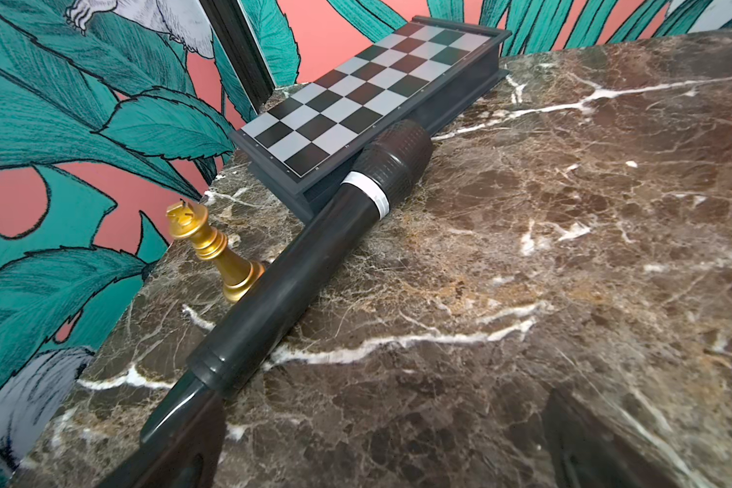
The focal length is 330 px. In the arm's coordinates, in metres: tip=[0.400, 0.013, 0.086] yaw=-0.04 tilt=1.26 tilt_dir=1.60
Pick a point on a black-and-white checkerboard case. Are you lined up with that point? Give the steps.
Black-and-white checkerboard case: at (377, 89)
Spot straight below the gripper: (412, 462)
Error right in the picture ≈ -0.009 m
Error up in the picture ≈ 0.252 m
Picture right, in the arm's axes = (cos(yaw), sin(yaw)) = (cos(-0.04), sin(-0.04)) = (0.999, -0.040)
Picture up, in the arm's axes = (-sin(yaw), cos(yaw)) = (0.040, 0.999)
Move = error right * picture right + error up * picture up = -0.009 * (0.999, -0.040) + 0.252 * (0.040, 0.999) = (0.001, 0.252) m
Target = tip + move = (0.400, 0.013) + (0.001, 0.252) = (0.401, 0.265) m
Distance to move = sqrt(0.001^2 + 0.252^2) = 0.252 m
Lined up (within 0.02 m)? 0.252 >= 0.02, so no
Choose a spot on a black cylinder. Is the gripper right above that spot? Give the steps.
Black cylinder: at (325, 235)
Spot straight below the gripper: (412, 462)
Error right in the picture ≈ -0.042 m
Error up in the picture ≈ 0.104 m
Picture right, in the arm's axes = (cos(yaw), sin(yaw)) = (cos(-0.04), sin(-0.04)) = (0.999, -0.040)
Picture up, in the arm's axes = (-sin(yaw), cos(yaw)) = (0.040, 0.999)
Move = error right * picture right + error up * picture up = -0.042 * (0.999, -0.040) + 0.104 * (0.040, 0.999) = (-0.038, 0.106) m
Target = tip + move = (0.400, 0.013) + (-0.038, 0.106) = (0.362, 0.119) m
Distance to move = sqrt((-0.038)^2 + 0.106^2) = 0.113 m
Lined up (within 0.02 m)? 0.113 >= 0.02, so no
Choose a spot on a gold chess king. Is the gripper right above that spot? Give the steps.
Gold chess king: at (212, 247)
Spot straight below the gripper: (412, 462)
Error right in the picture ≈ -0.104 m
Error up in the picture ≈ 0.092 m
Picture right, in the arm's axes = (cos(yaw), sin(yaw)) = (cos(-0.04), sin(-0.04)) = (0.999, -0.040)
Picture up, in the arm's axes = (-sin(yaw), cos(yaw)) = (0.040, 0.999)
Move = error right * picture right + error up * picture up = -0.104 * (0.999, -0.040) + 0.092 * (0.040, 0.999) = (-0.100, 0.096) m
Target = tip + move = (0.400, 0.013) + (-0.100, 0.096) = (0.300, 0.109) m
Distance to move = sqrt((-0.100)^2 + 0.096^2) = 0.139 m
Lined up (within 0.02 m)? 0.139 >= 0.02, so no
